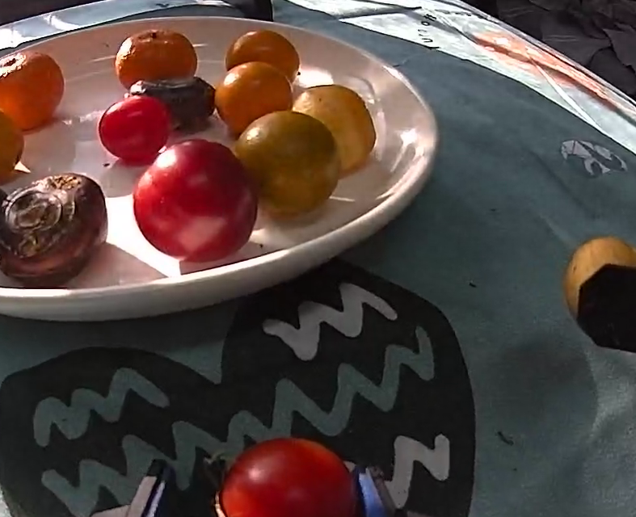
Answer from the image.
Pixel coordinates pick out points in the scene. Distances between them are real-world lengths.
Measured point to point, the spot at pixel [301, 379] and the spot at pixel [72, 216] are 9 centimetres apart.
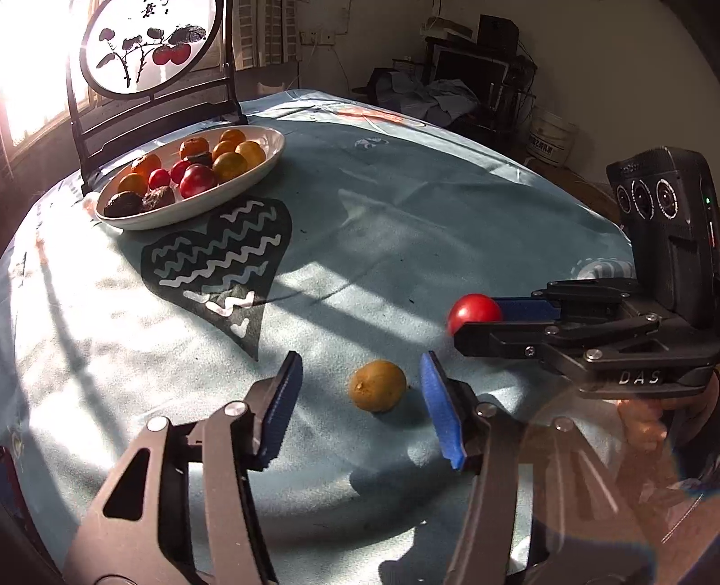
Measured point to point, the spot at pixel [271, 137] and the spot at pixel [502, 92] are 129 centimetres apart.
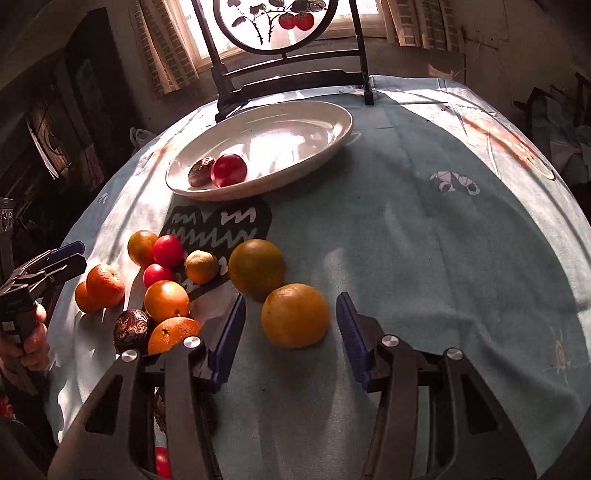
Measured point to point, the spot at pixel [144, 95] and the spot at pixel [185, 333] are 175 centimetres apart.
